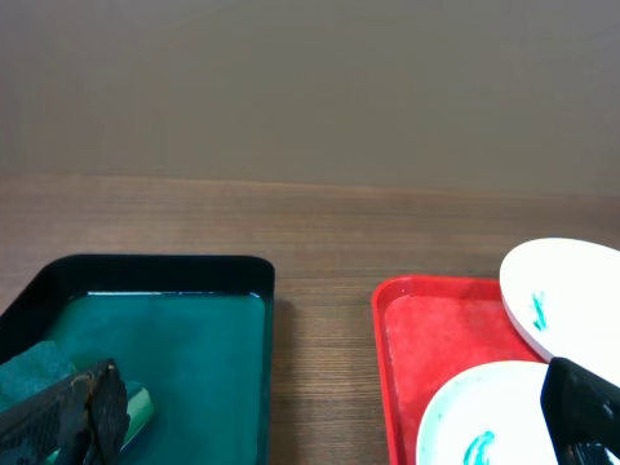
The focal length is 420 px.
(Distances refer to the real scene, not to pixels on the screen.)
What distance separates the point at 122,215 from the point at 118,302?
0.170m

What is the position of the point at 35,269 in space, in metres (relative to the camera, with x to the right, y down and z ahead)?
(-0.259, 0.035, 0.409)

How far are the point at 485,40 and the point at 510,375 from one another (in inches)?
16.55

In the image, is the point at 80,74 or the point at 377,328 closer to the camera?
the point at 377,328

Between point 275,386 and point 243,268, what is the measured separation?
110mm

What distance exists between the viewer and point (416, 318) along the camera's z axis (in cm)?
36.3

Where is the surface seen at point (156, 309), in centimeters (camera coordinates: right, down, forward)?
(-12.9, 6.5, 36.2)

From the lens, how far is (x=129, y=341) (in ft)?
1.080

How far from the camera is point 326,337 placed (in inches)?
13.54

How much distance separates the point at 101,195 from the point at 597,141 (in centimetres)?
69.5

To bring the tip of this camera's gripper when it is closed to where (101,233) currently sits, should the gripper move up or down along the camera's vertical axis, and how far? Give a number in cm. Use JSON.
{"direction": "up", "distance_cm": 3.3}

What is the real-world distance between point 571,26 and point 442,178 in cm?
25.0

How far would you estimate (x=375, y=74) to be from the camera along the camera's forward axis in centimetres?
53.5

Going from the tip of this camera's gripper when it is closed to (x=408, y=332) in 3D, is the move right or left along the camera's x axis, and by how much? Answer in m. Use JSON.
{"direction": "right", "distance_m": 0.079}

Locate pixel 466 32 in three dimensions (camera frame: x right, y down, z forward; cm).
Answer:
(19.7, -25.0, 51.2)

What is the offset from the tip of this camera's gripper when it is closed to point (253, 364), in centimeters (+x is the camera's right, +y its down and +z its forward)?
(-4.6, 6.4, 21.8)

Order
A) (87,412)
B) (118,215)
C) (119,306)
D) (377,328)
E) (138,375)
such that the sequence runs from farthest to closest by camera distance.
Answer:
(118,215), (119,306), (377,328), (138,375), (87,412)

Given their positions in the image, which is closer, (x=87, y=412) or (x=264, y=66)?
(x=87, y=412)

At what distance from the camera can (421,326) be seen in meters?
0.355

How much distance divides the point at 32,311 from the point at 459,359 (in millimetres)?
327

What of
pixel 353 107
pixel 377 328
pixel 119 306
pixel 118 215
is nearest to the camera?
pixel 377 328

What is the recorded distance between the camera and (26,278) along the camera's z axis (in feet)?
1.303

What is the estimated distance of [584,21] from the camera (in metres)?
0.508

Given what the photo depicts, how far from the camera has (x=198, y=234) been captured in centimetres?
47.7

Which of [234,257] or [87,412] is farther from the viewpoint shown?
[234,257]

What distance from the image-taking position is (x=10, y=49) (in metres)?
0.514

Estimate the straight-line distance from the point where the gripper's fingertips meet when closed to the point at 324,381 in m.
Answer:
0.224
